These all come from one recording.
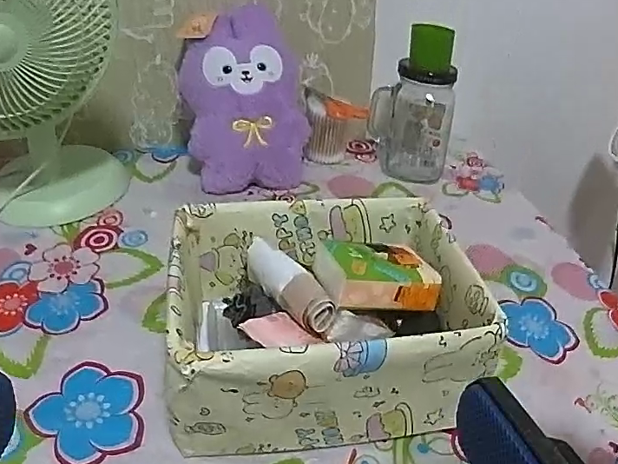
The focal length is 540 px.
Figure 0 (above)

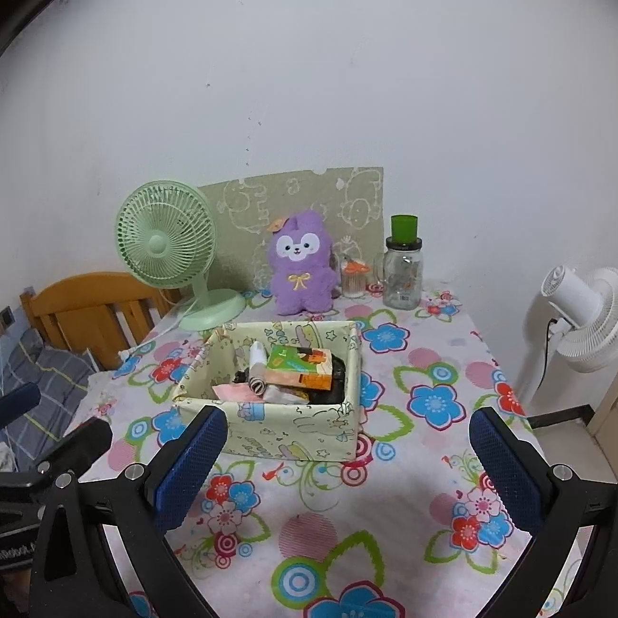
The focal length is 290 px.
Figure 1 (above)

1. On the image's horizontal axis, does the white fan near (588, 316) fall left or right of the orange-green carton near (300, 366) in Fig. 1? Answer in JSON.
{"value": "right"}
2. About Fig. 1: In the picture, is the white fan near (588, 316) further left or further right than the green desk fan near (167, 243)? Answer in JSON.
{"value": "right"}
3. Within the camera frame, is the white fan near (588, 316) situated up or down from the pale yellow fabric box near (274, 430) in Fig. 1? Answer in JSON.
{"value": "up"}
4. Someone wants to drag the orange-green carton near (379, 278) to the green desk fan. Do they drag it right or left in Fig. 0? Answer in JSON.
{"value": "left"}
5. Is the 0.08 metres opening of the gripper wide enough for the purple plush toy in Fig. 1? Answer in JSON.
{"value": false}
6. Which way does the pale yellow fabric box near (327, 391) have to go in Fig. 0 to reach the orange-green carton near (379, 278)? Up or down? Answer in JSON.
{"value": "up"}
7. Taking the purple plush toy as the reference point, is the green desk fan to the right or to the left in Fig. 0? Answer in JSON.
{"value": "left"}
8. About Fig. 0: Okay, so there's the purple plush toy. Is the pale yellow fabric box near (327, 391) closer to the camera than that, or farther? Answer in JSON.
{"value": "closer"}
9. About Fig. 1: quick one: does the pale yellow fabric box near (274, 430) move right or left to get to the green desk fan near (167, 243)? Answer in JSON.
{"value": "left"}
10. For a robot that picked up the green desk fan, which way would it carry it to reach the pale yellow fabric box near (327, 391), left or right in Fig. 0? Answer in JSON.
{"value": "right"}
